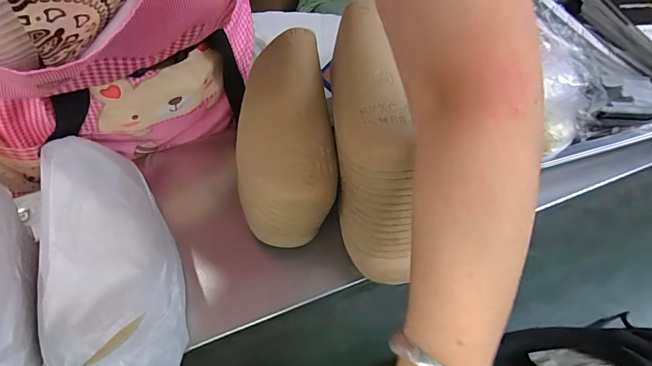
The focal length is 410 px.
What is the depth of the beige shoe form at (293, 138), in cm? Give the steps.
Endpoints: (288, 30), (286, 248)
Real size ≈ 22.1 cm
Size in pixels = sqrt((288 - 286)^2 + (248 - 30)^2) = 218 px
Depth = focal length * real size / size in pixels = 410 * 22.1 / 218 = 41.6 cm
